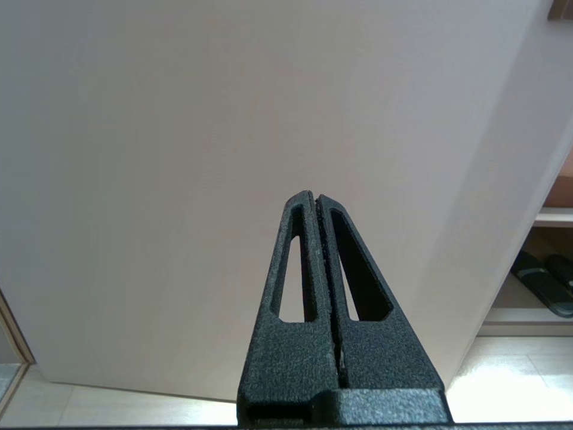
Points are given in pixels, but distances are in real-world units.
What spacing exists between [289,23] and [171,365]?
2.354ft

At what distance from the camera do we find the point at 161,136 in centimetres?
54.5

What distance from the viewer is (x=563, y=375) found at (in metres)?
1.041

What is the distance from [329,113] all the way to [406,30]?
0.428 ft

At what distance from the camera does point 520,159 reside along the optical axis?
1.741 ft

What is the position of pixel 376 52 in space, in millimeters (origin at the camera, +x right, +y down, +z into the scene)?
(107, -194, 470)

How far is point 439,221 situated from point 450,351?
0.319 metres

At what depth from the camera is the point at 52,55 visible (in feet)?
1.611

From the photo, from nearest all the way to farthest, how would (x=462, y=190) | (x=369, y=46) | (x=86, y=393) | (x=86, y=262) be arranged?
1. (x=369, y=46)
2. (x=462, y=190)
3. (x=86, y=262)
4. (x=86, y=393)

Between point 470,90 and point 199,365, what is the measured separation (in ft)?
2.373

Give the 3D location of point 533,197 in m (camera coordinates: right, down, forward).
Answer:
(0.355, -0.025, 0.563)

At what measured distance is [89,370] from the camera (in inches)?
34.23

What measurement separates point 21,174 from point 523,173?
74.2cm

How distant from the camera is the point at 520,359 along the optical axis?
1.070 meters

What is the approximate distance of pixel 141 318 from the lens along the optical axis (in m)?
0.757

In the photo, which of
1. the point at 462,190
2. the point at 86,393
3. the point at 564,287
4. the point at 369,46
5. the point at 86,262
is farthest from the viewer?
the point at 564,287

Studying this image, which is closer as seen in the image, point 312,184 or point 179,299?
point 312,184

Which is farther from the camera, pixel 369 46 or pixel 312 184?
pixel 312 184

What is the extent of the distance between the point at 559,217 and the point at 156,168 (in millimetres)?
900

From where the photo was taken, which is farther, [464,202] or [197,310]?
[197,310]

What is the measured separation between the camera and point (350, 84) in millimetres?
492

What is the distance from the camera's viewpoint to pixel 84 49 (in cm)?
48.5

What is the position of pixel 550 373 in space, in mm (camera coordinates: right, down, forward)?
(709, 428, 1044)
